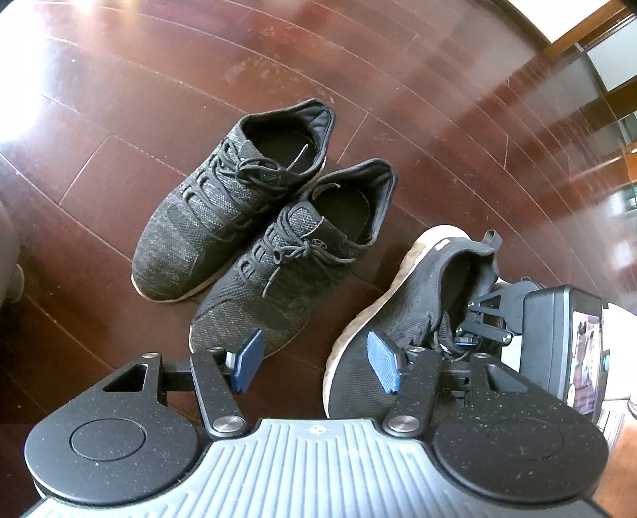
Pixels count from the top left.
Query: what depth is pixel (460,111) at
Give it in millimeters. No need to be exact.
Result: 492 millimeters
Query: Which one's further back, pixel (468,199) or pixel (258,232)?
Result: pixel (468,199)
Query: Which of pixel (284,307) and pixel (172,370) is at the greater distance from the camera?
Result: pixel (284,307)
Query: How far back from the lens is pixel (282,283)? Give it in millimeters. No need to be exact.
Result: 265 millimeters
Query: How far apart are pixel (258,232) and pixel (460,111) in real space, point to point? Give it in millimeters. No need to be exact.
Result: 482 millimeters
Query: What is the distance between the camera and pixel (338,242)? Give it in millimeters. No need to be exact.
Result: 251 millimeters
